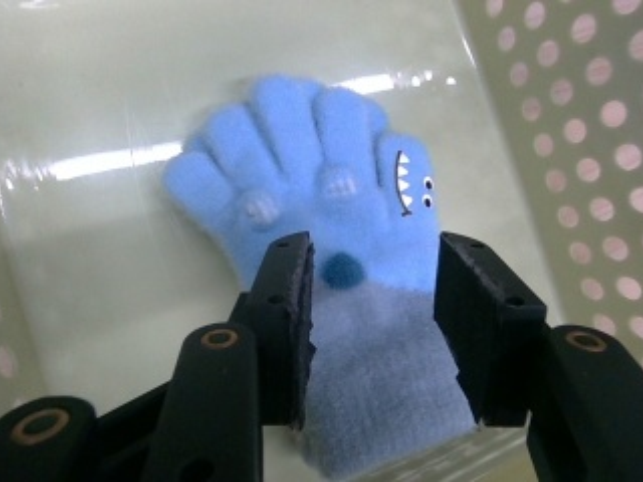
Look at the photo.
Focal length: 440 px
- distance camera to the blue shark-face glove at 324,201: 147 mm
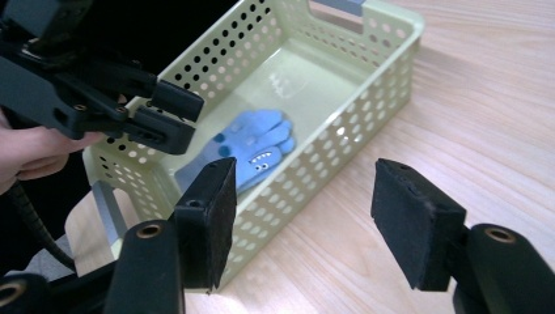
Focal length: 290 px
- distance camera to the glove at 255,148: 296 mm
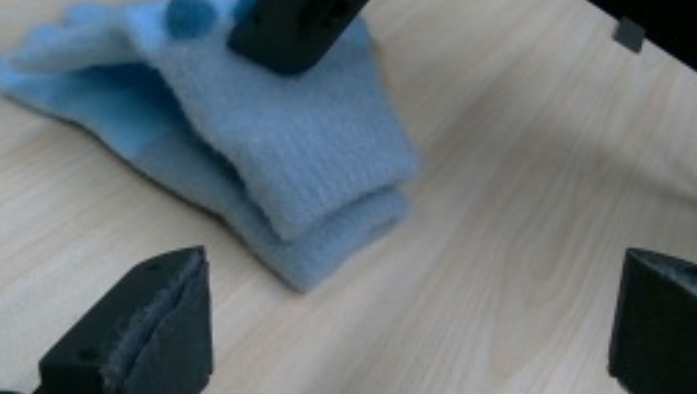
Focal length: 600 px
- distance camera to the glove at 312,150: 169 mm
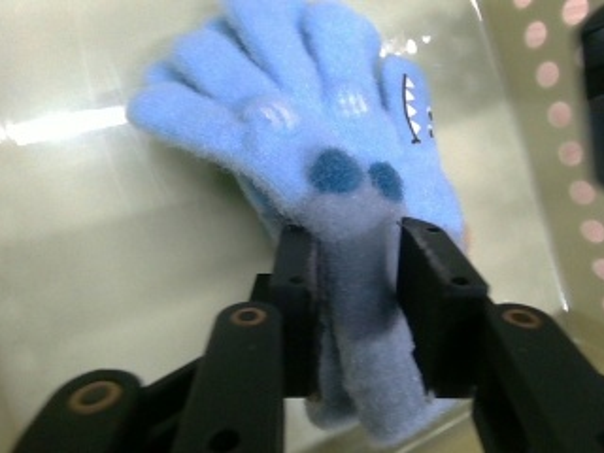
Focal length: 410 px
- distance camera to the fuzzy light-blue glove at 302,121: 109 mm
